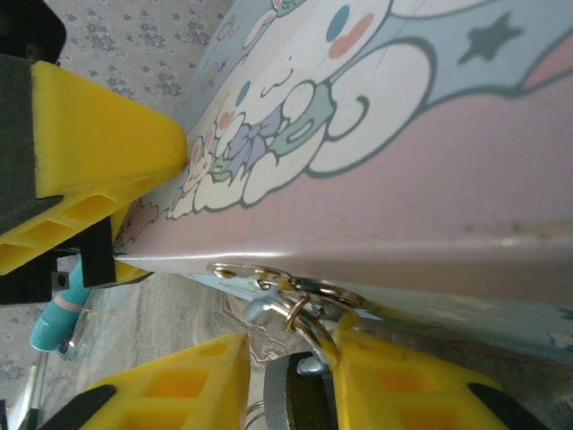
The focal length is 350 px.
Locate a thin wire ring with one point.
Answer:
[294,313]

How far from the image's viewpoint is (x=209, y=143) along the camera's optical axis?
0.310 ft

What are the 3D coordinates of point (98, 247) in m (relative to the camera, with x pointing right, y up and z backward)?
(-0.089, -0.015, -0.163)

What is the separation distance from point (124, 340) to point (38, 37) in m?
0.245

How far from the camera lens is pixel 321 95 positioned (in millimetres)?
55

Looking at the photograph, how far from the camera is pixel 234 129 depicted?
3.28 inches

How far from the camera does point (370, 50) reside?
0.049m

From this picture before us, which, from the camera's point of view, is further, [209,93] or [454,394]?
[209,93]

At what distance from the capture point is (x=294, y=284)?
0.222 feet

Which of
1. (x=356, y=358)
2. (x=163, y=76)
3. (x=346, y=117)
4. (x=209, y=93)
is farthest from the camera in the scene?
(x=163, y=76)

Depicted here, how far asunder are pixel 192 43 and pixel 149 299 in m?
0.553

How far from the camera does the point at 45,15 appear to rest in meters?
0.153

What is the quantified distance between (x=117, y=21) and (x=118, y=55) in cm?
5.6

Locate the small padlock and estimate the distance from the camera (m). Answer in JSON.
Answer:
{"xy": [309, 394], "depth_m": 0.097}

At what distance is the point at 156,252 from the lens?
0.295ft

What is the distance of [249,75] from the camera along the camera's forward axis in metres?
0.092

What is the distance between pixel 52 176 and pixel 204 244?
0.040 meters

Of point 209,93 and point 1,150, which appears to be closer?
point 1,150

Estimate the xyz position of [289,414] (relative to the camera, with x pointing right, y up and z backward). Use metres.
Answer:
(0.001, -0.053, -0.092)
